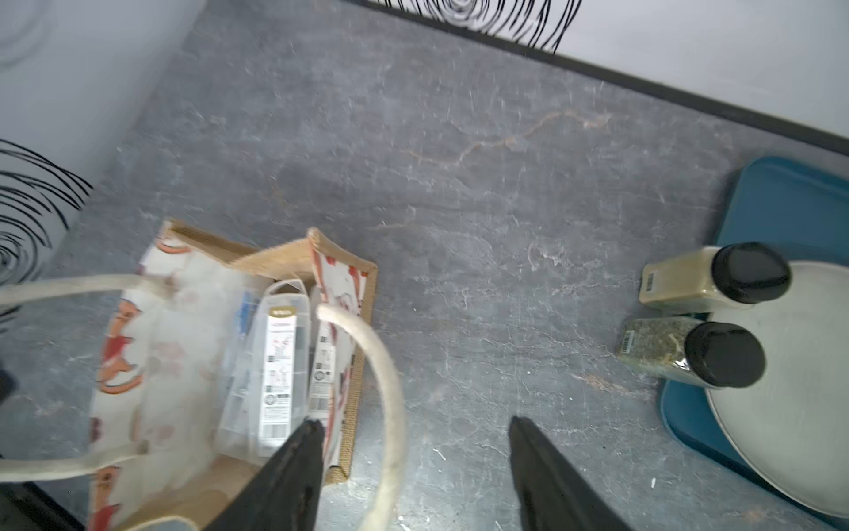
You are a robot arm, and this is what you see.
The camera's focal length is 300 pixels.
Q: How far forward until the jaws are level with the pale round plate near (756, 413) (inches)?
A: About 5.1 inches
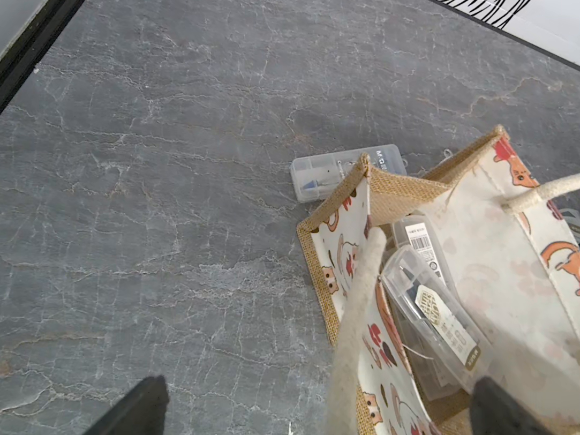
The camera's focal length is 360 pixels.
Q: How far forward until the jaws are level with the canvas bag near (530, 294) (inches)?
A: About 6.1 inches
